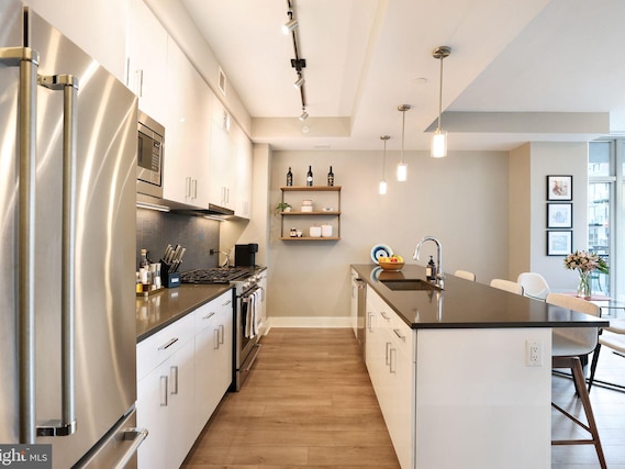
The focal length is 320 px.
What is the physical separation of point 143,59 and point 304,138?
2.63 metres

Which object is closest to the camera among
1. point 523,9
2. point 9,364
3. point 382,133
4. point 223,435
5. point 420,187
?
point 9,364

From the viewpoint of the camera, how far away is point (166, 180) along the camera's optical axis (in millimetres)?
2116

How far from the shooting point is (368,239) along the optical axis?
4828 millimetres

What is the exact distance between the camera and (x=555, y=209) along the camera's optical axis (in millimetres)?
4235

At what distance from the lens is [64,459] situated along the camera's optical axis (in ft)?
2.75

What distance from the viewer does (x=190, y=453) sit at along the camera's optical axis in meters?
2.01

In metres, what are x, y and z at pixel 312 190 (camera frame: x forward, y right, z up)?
(4.83, 0.01, 0.66)

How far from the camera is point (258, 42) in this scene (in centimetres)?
267

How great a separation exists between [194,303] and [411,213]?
370 centimetres

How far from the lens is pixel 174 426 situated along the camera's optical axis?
1642 millimetres

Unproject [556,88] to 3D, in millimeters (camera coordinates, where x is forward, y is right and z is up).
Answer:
(3260, 2571, 1538)

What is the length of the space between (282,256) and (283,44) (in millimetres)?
2888

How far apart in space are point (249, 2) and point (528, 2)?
5.59 feet

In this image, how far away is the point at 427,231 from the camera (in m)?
4.80

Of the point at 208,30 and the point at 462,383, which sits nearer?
the point at 462,383

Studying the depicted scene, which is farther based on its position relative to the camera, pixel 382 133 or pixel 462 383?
pixel 382 133

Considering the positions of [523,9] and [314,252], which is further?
[314,252]

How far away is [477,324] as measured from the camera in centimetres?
145

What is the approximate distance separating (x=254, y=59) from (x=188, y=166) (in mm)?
1241

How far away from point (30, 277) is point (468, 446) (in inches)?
68.0

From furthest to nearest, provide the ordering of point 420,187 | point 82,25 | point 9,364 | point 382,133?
1. point 420,187
2. point 382,133
3. point 82,25
4. point 9,364

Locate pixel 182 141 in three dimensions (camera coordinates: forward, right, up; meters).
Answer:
(2.36, -0.93, 0.67)
